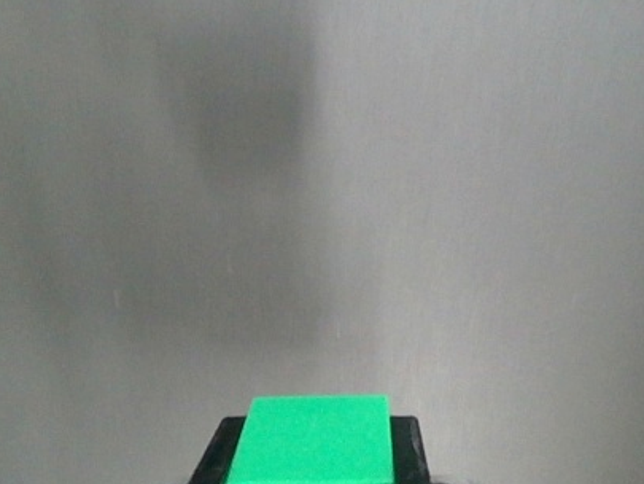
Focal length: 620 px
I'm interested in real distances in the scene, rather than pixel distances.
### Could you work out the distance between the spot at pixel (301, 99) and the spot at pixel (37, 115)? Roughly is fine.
9 cm

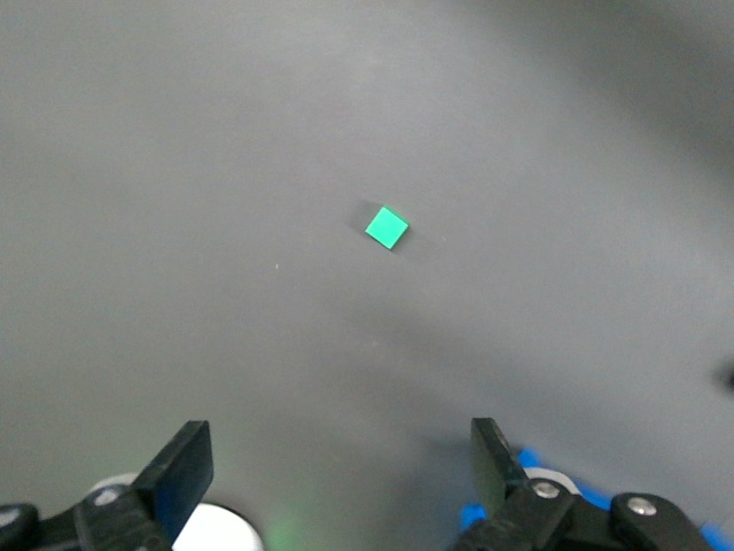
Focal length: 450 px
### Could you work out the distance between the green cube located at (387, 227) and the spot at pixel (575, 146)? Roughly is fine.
23 cm

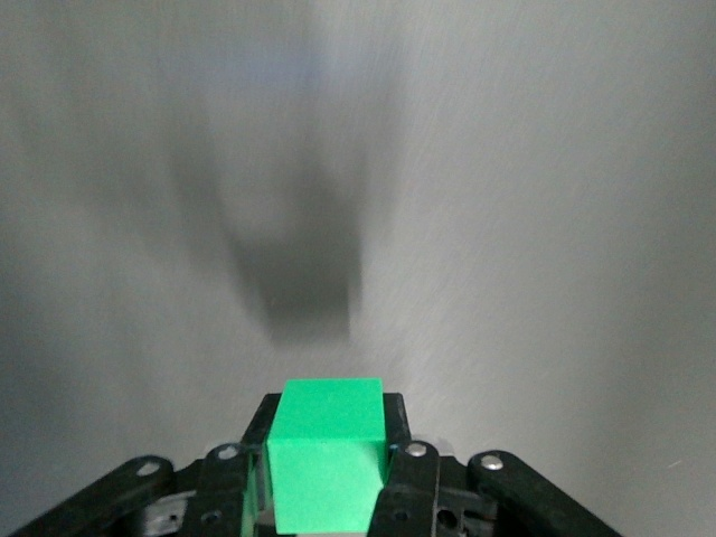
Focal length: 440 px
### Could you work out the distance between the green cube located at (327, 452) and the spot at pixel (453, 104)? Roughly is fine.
13 cm

